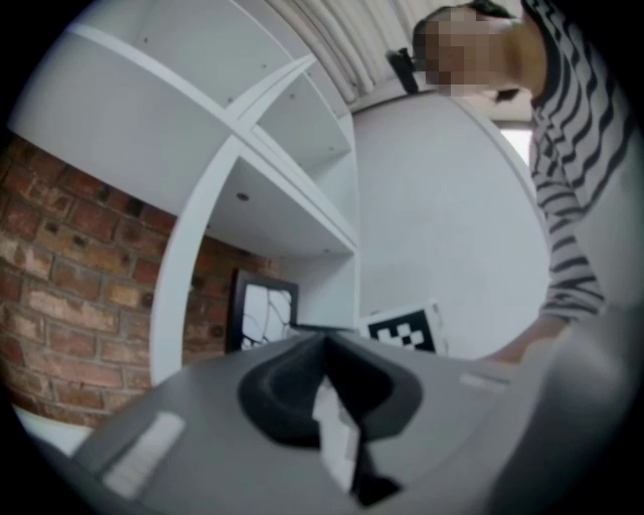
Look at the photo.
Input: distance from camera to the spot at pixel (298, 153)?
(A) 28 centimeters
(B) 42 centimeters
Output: B
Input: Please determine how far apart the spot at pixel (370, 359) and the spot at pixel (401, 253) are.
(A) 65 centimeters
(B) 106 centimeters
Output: A
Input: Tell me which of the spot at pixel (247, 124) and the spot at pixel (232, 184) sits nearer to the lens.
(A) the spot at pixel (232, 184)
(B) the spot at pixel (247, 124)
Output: B
